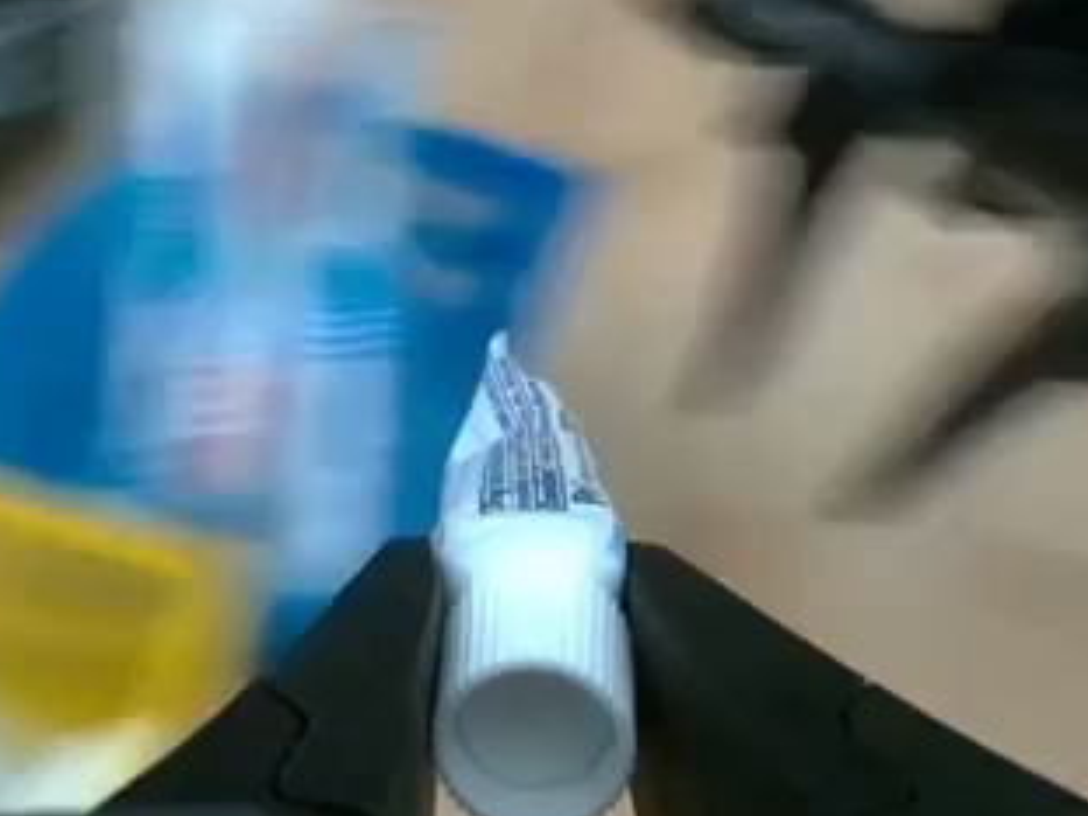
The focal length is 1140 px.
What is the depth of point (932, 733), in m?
0.067
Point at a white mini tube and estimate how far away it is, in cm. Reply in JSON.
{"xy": [523, 625], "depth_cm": 8.6}
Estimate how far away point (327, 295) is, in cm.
27.0
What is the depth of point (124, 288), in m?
0.269
